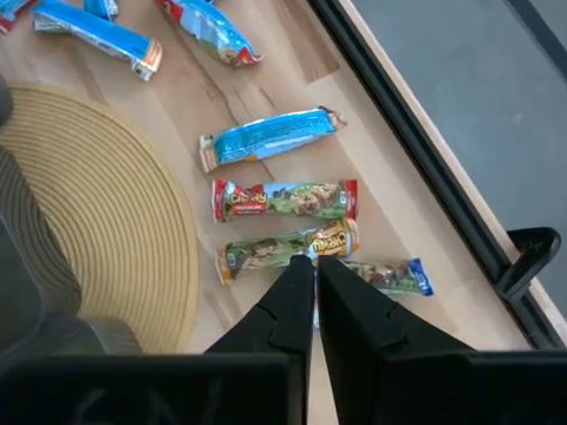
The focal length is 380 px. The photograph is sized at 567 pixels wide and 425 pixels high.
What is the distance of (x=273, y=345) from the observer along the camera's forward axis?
61mm

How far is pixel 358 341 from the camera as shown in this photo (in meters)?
0.070

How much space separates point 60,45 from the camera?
374mm

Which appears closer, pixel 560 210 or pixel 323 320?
pixel 323 320

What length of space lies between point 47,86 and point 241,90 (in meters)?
0.185

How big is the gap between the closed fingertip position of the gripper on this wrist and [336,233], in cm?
23.8

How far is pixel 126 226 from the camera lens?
1.151 feet

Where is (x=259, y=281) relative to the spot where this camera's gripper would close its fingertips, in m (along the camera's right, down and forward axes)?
(-0.033, 0.045, 0.242)

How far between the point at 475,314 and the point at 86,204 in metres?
0.374

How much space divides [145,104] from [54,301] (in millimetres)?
196

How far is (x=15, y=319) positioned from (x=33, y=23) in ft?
0.891

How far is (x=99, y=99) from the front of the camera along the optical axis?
1.209ft

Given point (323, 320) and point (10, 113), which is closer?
point (323, 320)

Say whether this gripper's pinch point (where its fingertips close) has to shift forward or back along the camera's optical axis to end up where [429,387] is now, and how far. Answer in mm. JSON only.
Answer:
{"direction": "back", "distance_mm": 63}

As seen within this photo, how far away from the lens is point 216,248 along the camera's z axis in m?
0.353

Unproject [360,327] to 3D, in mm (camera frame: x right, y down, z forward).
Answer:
(14, 20, 68)

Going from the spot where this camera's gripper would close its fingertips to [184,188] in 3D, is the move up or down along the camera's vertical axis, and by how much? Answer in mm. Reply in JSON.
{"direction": "up", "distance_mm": 40}

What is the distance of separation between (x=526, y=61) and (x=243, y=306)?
149.8cm

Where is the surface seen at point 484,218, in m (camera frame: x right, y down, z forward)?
(0.191, 0.006, 0.363)

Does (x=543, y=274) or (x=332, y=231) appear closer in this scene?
(x=332, y=231)

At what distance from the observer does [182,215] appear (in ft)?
1.165

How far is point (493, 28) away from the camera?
4.515 ft

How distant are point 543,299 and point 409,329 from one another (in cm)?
36.5

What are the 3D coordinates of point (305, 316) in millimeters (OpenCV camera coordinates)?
(4, 19, 70)

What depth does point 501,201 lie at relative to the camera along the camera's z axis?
1.261 meters

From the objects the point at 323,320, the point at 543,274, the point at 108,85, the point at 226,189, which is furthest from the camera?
the point at 543,274

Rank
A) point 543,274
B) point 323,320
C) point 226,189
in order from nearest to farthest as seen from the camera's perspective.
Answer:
point 323,320
point 226,189
point 543,274
